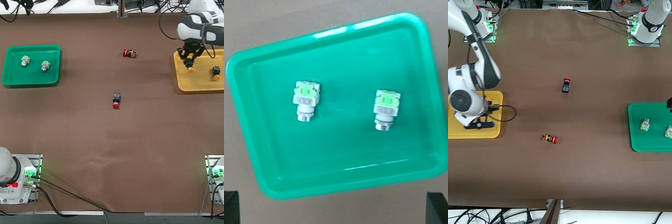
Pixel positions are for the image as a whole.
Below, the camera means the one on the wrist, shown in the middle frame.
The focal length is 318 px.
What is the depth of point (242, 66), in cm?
52.8
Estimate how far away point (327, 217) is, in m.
0.57
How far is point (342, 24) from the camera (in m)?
0.51
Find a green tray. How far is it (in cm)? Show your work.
Pixel: (253, 124)
Endpoints: (242, 132), (440, 90)
Apparent span = √((440 − 242)² + (132 − 90)²) = 202 px
True span ≈ 32.9 cm
Distance = focal length × true span / apparent span = 318 × 32.9 / 202 = 51.8 cm
